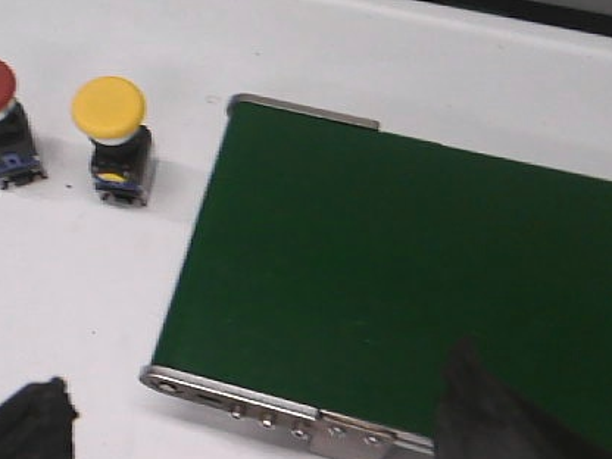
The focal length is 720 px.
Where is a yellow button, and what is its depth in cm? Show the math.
Location: (109, 106)
Edges: (72, 108), (144, 108)
Span in pixels = 144 - 72 = 72 px
Physical span ≈ 3.7 cm
Depth = focal length * physical span / span in pixels = 720 * 3.7 / 72 = 37.0 cm
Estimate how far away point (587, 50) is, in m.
0.488
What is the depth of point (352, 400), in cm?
31.2
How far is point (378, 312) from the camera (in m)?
0.331
